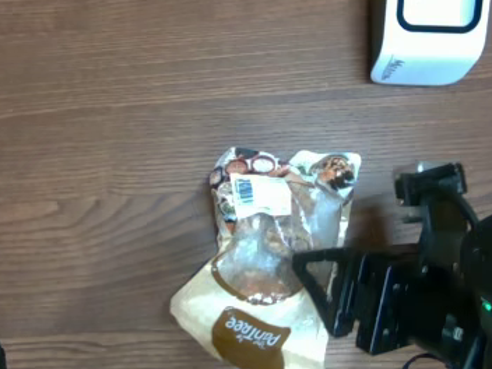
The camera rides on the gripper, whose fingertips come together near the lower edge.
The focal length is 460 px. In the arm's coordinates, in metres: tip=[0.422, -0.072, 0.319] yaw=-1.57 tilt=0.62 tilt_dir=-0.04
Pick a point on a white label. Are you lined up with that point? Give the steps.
White label: at (262, 194)
Spot straight below the gripper: (226, 300)
Error right in the picture ~ 0.029 m
Error up in the picture ~ 0.089 m
Picture right, in the arm's axes = (cos(yaw), sin(yaw)) = (cos(-1.57), sin(-1.57)) = (0.001, -1.000)
Picture up, in the arm's axes = (-sin(yaw), cos(yaw)) = (1.000, 0.001)
Move = error right * picture right + error up * picture up = 0.029 * (0.001, -1.000) + 0.089 * (1.000, 0.001) = (0.089, -0.029) m
Target = tip + move = (0.422, -0.072) + (0.089, -0.029) = (0.511, -0.101) m
Distance to move = sqrt(0.089**2 + (-0.029)**2) = 0.094 m
Lined up (within 0.02 m)? 0.094 >= 0.02, so no
